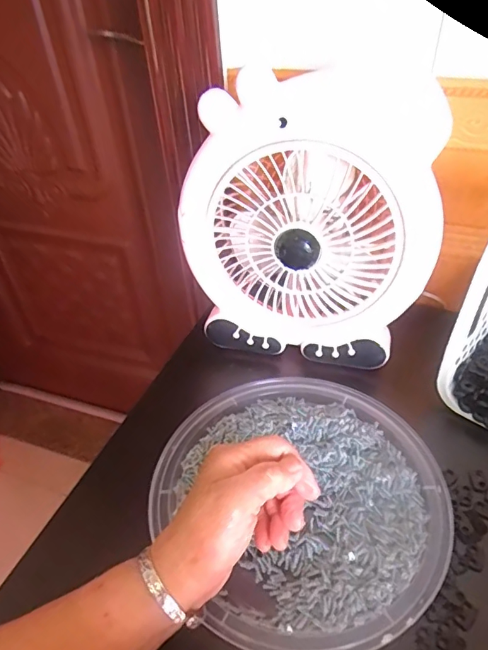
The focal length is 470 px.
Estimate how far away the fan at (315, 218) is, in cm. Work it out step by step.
Opposite edges: (326, 68), (326, 364)
Real span: about 28.0 cm
Span in the image = 364 - 68 = 296 px
Distance = focal length * real span / span in the image = 470 * 28.0 / 296 = 44.5 cm
